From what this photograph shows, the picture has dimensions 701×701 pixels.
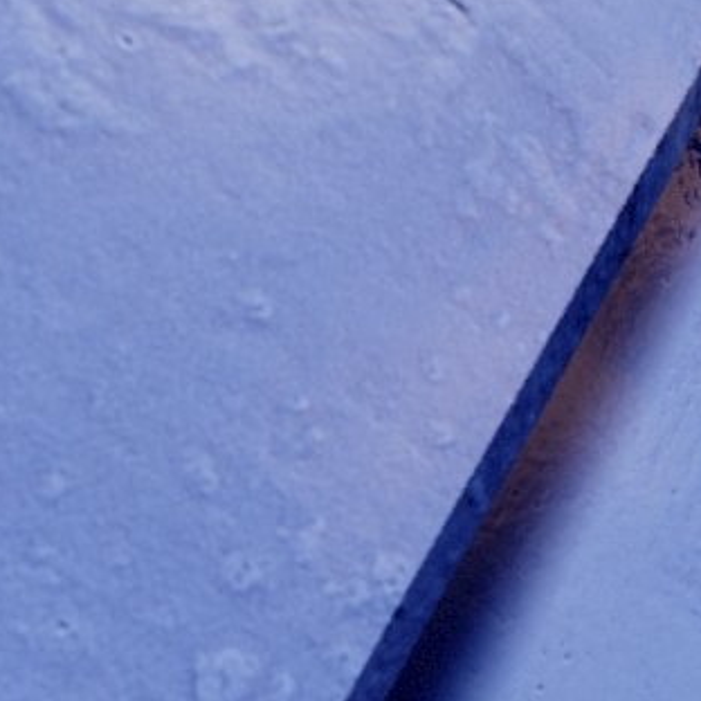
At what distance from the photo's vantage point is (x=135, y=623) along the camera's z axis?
37 cm

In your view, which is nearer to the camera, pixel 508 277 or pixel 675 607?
pixel 508 277

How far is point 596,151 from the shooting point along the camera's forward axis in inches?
23.6

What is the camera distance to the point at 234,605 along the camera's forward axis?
39cm

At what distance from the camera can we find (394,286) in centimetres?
49

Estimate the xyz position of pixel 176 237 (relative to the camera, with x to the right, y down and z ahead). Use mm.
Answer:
(-105, -64, 441)

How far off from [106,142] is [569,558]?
926 mm

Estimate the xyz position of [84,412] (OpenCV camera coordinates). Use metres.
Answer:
(-0.15, 0.04, 0.39)

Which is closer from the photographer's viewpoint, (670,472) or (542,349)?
(542,349)

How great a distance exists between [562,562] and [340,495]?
30.3 inches

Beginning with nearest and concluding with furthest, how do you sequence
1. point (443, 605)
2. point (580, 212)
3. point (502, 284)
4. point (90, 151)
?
point (90, 151)
point (502, 284)
point (580, 212)
point (443, 605)

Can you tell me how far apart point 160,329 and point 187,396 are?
0.04 metres

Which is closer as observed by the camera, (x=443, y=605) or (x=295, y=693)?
(x=295, y=693)

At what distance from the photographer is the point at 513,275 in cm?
54

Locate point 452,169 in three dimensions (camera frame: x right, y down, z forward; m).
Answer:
(0.07, -0.12, 0.54)

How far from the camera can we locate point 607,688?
107cm

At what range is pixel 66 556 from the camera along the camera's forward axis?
0.36 m

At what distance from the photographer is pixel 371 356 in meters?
0.47

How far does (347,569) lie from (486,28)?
0.40 m

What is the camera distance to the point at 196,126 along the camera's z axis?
47cm

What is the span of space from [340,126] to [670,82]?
301mm

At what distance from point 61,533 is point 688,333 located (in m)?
1.20

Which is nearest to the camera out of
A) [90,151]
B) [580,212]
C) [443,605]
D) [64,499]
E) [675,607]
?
[64,499]
